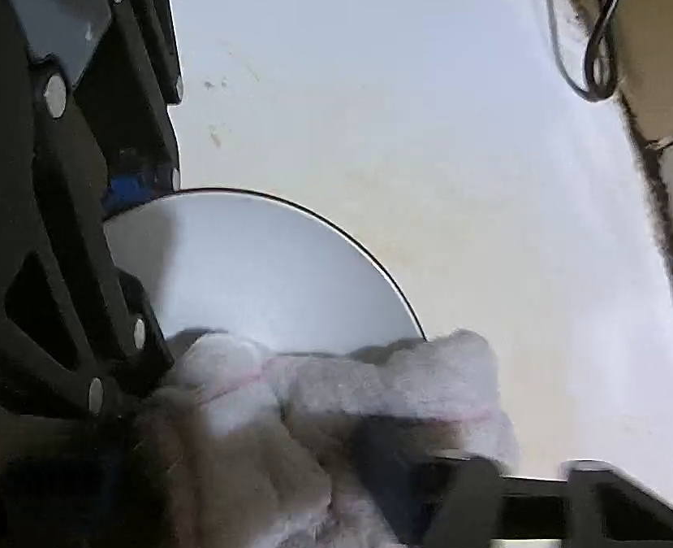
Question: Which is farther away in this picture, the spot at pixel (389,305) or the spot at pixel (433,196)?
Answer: The spot at pixel (433,196).

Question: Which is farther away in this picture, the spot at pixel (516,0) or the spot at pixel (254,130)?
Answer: The spot at pixel (516,0).

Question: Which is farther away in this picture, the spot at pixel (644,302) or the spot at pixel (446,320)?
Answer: The spot at pixel (644,302).

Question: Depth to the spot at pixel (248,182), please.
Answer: About 22.3 cm.

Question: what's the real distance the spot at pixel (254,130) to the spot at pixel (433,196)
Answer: About 8.7 cm.

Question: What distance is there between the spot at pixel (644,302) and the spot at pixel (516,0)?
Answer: About 20.7 cm.

